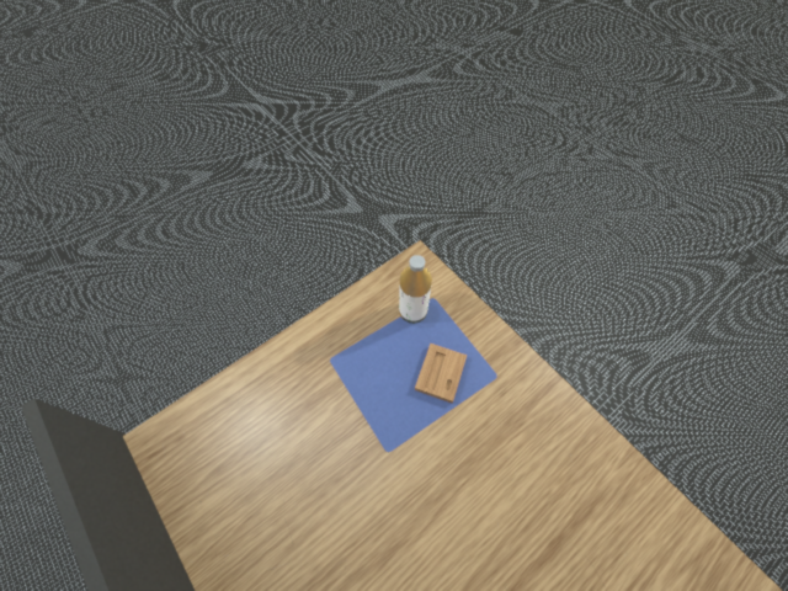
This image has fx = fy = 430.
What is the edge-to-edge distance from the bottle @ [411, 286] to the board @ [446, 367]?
about 63 mm
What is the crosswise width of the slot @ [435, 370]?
about 21 mm
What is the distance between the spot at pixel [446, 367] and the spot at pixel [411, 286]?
about 198 mm
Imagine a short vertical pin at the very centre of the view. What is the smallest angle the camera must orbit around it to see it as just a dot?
about 30 degrees
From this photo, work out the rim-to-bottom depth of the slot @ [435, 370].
about 8 mm
